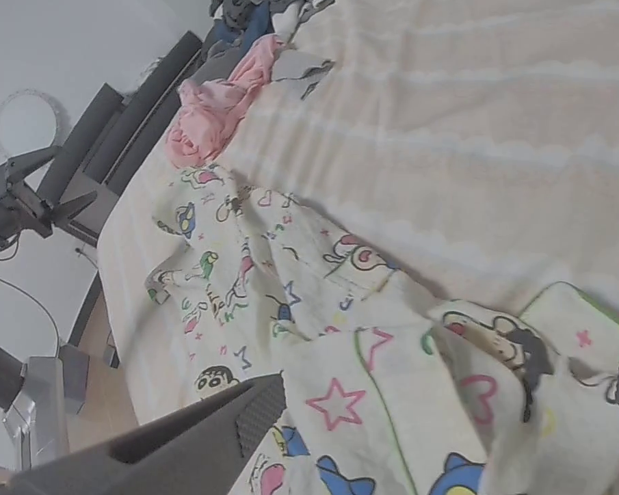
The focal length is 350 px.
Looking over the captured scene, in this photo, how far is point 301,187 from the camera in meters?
0.363

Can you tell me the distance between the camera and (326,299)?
0.222 meters

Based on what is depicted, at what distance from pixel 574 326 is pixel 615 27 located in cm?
22.8

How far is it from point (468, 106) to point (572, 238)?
149 mm

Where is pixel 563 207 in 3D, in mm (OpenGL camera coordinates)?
(134, 19, -156)

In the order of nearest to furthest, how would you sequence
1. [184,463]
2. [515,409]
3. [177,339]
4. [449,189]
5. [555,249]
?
[184,463], [515,409], [555,249], [449,189], [177,339]

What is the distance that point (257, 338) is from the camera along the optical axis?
254 millimetres

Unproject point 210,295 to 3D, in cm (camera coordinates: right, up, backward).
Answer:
(-9.0, -4.2, -33.2)

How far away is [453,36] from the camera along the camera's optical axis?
30.1 cm

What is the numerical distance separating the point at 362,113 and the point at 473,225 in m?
0.196

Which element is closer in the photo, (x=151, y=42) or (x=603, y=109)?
(x=603, y=109)

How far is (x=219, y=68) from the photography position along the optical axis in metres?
0.901

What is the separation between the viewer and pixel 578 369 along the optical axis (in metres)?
0.121

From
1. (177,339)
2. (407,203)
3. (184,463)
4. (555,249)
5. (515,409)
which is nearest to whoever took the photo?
(184,463)

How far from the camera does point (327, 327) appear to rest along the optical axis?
8.26 inches

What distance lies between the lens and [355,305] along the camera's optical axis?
0.206 m

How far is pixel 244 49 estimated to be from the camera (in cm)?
82.1

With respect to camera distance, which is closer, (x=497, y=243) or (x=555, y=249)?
(x=555, y=249)

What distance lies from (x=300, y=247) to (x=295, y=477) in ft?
0.480

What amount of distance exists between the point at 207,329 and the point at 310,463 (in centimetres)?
18.9

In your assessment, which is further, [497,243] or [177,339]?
[177,339]

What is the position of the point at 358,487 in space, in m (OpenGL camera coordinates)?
(0.014, -0.108, -0.147)

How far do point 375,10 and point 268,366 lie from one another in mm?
508
